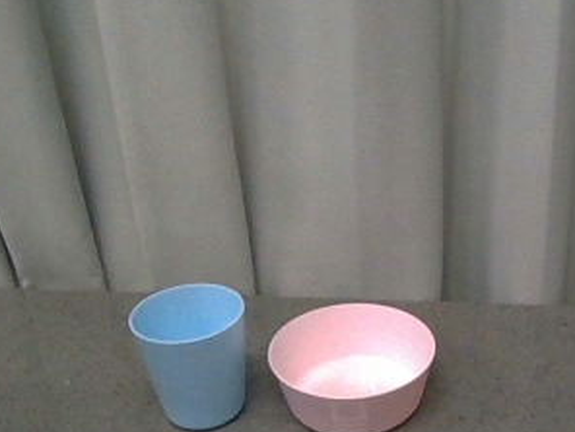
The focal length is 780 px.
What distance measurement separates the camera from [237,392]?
55.5 centimetres

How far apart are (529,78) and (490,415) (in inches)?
10.34

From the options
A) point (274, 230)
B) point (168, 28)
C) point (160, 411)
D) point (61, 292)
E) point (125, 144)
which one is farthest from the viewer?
point (61, 292)

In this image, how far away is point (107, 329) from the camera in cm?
69.3

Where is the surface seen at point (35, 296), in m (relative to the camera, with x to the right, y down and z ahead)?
(-0.231, 0.078, 0.762)

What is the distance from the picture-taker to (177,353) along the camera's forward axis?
51.4cm

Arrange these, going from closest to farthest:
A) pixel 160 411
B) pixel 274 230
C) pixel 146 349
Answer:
pixel 146 349
pixel 160 411
pixel 274 230

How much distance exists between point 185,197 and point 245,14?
15.9 cm

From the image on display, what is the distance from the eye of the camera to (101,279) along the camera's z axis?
2.529 ft

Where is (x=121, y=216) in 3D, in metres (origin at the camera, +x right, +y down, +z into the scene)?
(-0.147, 0.003, 0.733)

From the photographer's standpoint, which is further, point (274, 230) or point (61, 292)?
point (61, 292)

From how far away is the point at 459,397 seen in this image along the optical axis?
1.823 feet

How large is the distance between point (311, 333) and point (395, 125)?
180mm

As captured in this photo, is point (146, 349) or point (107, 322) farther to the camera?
point (107, 322)

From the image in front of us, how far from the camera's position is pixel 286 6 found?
2.009 feet

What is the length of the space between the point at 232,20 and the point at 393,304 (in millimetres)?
273

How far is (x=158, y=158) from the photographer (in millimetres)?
668

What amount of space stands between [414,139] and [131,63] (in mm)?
227

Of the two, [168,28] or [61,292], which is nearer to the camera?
[168,28]

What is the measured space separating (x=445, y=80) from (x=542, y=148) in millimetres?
97

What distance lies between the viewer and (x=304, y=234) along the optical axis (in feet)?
2.287

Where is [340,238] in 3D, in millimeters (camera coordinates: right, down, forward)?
(48, 20, 684)

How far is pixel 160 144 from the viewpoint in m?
0.662
